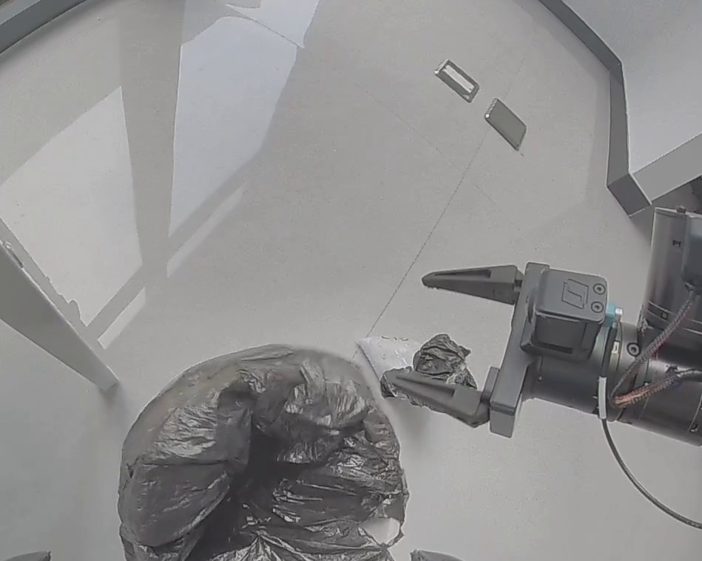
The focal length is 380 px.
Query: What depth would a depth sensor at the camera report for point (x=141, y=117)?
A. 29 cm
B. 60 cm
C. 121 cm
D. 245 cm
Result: B
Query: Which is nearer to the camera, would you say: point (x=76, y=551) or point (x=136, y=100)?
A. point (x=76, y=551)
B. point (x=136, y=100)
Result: A
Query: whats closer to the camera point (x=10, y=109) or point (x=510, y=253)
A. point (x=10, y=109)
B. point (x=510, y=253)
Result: A
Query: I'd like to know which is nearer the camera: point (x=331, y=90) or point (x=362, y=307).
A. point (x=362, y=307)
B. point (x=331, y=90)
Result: A
